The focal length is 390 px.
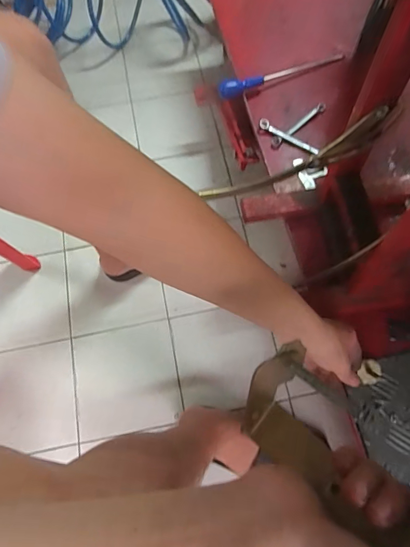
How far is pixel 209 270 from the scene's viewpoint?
33.4cm

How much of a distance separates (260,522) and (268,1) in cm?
98.4

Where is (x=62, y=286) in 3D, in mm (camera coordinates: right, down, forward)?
(-304, 27, 820)

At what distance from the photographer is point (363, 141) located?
492mm

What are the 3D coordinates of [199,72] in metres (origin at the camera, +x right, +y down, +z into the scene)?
(-0.014, -0.521, 1.000)

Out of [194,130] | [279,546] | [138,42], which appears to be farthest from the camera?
[138,42]

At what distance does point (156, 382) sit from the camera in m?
0.74

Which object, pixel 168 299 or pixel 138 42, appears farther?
pixel 138 42

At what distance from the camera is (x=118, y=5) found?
45.12 inches

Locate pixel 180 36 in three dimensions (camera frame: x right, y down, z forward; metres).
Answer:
(-0.067, -0.654, 1.065)

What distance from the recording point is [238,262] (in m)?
0.34

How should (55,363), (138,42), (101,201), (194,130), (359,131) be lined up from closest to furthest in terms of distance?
(101,201), (359,131), (55,363), (194,130), (138,42)

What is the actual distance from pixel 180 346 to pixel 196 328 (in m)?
0.05

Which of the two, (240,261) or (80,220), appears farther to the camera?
(240,261)

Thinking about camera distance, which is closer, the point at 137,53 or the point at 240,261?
the point at 240,261

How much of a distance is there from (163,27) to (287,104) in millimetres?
576

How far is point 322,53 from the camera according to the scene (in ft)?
2.52

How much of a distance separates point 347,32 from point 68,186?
0.79m

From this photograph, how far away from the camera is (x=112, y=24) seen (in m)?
1.14

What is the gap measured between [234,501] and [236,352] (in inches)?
22.59

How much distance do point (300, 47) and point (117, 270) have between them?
588 mm

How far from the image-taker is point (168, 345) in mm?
766

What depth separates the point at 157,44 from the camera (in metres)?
1.08
